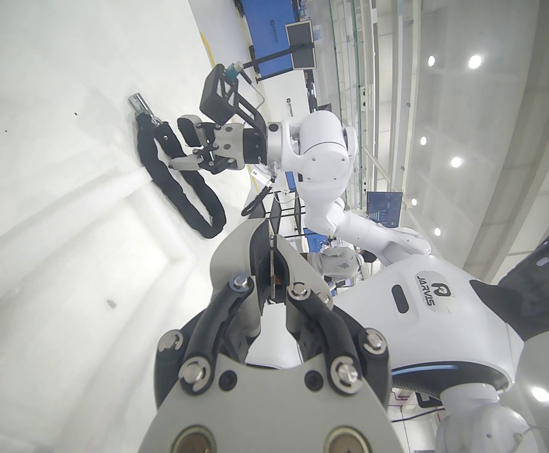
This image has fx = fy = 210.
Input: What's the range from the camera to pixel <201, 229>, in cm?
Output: 41.7 cm
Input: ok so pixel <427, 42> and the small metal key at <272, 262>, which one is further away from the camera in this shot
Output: pixel <427, 42>
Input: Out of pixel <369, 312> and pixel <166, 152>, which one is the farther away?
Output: pixel <369, 312>
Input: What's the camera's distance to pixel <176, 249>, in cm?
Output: 30.0 cm
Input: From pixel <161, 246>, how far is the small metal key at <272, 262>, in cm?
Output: 23.7 cm
